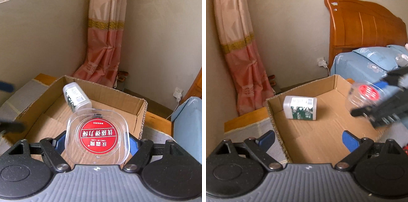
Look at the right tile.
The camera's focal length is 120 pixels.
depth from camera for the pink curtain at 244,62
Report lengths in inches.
Its depth is about 24.2in.
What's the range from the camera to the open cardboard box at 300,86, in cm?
About 34.3cm from the camera.
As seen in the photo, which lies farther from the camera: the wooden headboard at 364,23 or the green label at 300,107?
The wooden headboard is more distant.
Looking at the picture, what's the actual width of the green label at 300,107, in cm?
About 5.5cm.
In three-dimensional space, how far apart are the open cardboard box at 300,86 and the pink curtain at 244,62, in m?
Roughly 0.513m in a straight line.
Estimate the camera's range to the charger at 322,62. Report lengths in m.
It's about 1.212m away.
